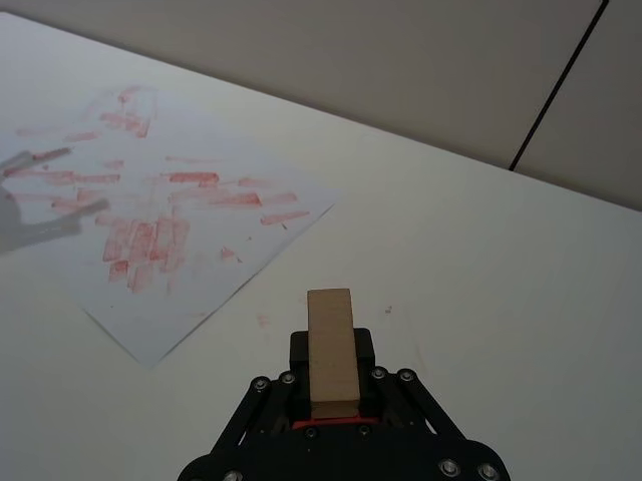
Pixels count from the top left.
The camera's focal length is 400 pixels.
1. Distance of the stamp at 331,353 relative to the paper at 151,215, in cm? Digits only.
23.5
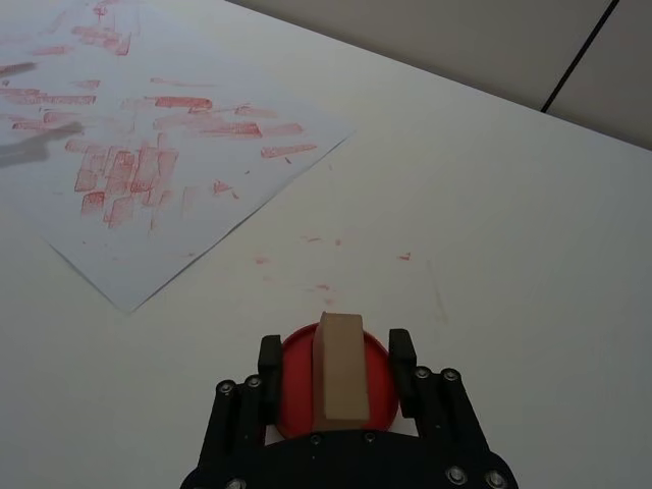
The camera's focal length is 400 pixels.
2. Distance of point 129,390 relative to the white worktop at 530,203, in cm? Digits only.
28.8
